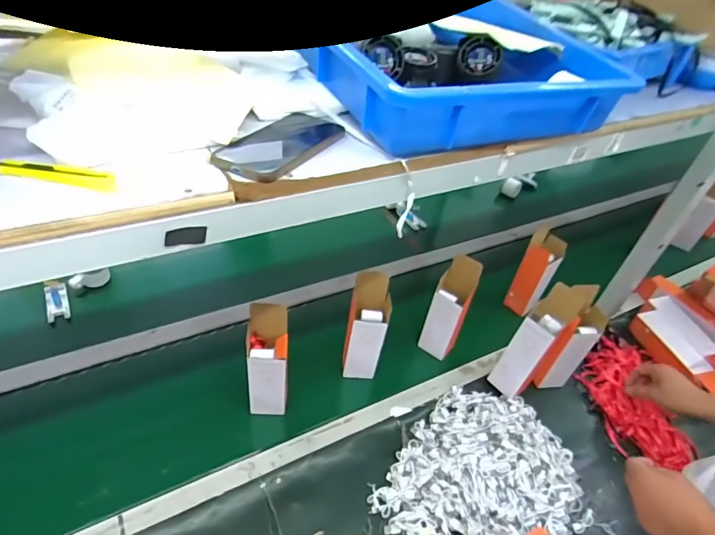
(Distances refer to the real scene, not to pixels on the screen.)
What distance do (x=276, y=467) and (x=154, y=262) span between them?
2.695 feet

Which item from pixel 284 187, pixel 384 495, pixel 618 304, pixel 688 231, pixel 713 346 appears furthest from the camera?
pixel 688 231

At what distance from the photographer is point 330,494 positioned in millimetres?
773

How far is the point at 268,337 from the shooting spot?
0.778 meters

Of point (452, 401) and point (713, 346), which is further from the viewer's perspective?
point (713, 346)

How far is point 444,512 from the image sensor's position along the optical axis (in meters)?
0.747

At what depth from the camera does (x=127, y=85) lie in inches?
19.06

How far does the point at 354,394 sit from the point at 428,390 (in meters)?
0.156

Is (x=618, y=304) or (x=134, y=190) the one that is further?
(x=618, y=304)

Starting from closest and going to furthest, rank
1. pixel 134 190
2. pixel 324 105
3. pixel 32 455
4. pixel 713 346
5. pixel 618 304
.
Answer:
pixel 134 190 < pixel 324 105 < pixel 32 455 < pixel 713 346 < pixel 618 304

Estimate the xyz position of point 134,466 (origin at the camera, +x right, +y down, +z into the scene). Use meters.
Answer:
(-0.433, 0.388, 0.890)

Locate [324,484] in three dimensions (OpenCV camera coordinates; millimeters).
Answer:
(-57, 371, 781)

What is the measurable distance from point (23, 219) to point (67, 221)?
0.032 m

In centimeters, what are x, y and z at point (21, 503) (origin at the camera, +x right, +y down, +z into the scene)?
(-61.3, 43.2, 83.4)

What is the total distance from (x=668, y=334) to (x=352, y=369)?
0.809m

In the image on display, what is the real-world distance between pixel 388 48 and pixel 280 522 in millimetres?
708

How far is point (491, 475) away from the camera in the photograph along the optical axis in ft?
2.542

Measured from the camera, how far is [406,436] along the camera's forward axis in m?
0.864

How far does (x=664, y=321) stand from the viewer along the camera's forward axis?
1158 millimetres

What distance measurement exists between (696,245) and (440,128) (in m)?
1.405

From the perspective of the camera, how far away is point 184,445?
2.941ft

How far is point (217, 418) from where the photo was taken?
2.960ft

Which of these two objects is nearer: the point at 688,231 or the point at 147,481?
the point at 147,481
